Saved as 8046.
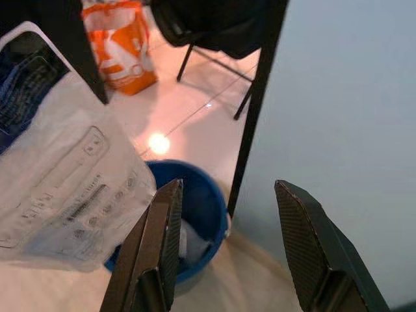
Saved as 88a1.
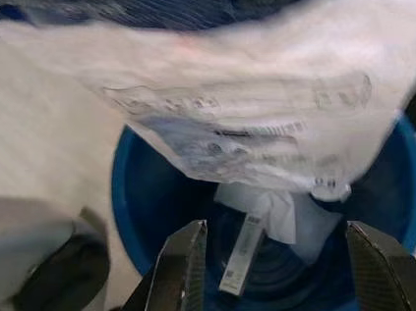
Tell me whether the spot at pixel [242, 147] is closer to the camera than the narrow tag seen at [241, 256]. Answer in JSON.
{"result": true}
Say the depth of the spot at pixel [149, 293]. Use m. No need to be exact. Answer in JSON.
{"result_m": 0.08}
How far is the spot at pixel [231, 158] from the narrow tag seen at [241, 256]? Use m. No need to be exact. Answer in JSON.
{"result_m": 0.28}
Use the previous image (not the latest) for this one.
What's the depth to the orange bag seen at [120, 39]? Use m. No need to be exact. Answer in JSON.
{"result_m": 1.07}
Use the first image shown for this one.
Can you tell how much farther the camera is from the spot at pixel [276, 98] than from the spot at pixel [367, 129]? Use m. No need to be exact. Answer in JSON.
{"result_m": 0.06}
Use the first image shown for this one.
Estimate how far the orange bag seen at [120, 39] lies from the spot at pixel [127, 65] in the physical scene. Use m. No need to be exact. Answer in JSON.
{"result_m": 0.12}
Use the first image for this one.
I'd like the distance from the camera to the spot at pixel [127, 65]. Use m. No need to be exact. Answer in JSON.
{"result_m": 1.16}
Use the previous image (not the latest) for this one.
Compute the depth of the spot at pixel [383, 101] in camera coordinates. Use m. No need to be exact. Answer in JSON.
{"result_m": 0.32}
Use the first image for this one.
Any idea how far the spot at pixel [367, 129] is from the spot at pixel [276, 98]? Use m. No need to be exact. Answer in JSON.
{"result_m": 0.13}
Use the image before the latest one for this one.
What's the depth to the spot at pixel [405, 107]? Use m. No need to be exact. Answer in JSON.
{"result_m": 0.31}
